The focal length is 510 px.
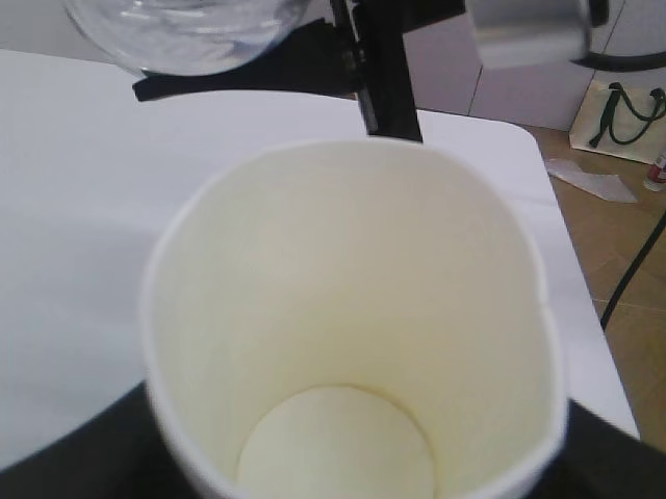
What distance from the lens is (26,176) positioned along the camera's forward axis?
1.175 ft

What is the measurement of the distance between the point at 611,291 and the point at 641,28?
1.018 meters

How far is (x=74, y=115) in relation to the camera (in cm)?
42.7

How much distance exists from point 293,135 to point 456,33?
5.488ft

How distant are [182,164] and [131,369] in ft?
0.600

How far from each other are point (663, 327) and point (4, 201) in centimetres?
145.5

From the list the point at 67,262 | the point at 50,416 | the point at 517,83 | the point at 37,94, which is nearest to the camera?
the point at 50,416

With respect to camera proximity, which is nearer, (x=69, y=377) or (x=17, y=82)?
(x=69, y=377)

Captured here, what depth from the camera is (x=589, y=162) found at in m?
1.958

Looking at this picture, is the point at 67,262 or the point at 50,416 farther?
the point at 67,262

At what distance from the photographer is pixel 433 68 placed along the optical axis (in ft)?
6.515

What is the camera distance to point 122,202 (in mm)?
346

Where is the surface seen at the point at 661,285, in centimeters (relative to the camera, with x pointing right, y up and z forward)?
(91.1, -14.7, 143.5)

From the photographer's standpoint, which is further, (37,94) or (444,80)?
(444,80)

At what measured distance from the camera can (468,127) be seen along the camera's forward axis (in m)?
0.473

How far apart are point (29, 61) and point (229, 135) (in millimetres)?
233

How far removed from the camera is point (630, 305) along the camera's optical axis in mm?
1361

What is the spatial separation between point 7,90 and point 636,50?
2045 millimetres

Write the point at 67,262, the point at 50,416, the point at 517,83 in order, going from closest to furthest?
the point at 50,416 < the point at 67,262 < the point at 517,83

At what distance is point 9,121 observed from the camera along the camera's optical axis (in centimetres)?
41.1

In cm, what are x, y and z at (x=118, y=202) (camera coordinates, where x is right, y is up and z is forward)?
(-14.4, 2.0, 34.6)

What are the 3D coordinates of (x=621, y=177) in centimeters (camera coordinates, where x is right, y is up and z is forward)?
(105.8, 20.3, 189.5)

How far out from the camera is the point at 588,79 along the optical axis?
1.972m
